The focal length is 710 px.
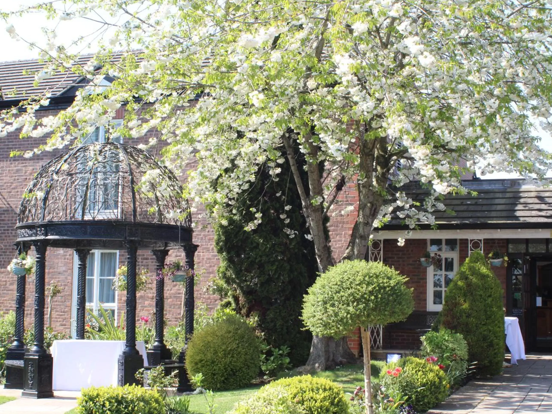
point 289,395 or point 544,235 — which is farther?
point 544,235

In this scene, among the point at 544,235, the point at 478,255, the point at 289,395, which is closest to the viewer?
the point at 289,395

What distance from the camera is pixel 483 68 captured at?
30.4 ft

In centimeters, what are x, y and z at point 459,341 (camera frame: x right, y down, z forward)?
(260, 191, 1018)

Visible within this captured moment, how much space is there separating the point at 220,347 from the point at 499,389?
408cm

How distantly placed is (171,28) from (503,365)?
7.96 meters

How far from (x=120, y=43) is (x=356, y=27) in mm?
3539

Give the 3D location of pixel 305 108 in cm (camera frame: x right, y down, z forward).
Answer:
(41, -135, 982)

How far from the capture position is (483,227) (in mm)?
13807

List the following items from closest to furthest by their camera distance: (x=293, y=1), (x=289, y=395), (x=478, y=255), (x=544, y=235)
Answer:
(x=289, y=395), (x=293, y=1), (x=478, y=255), (x=544, y=235)

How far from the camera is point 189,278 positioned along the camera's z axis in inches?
459

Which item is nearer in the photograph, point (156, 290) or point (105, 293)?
point (156, 290)

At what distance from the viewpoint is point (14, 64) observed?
18.4 m

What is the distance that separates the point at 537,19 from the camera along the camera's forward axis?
30.0 feet

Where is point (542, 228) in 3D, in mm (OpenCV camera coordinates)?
(5047, 407, 13617)

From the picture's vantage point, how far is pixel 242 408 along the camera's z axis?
6.12 metres

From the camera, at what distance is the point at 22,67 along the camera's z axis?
17926 mm

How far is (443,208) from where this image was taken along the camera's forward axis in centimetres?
1160

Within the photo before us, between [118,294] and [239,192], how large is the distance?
4570 mm

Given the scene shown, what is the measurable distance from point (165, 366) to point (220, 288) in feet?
8.58

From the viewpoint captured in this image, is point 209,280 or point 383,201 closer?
point 383,201

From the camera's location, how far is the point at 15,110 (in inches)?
365

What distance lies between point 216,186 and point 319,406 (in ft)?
18.6
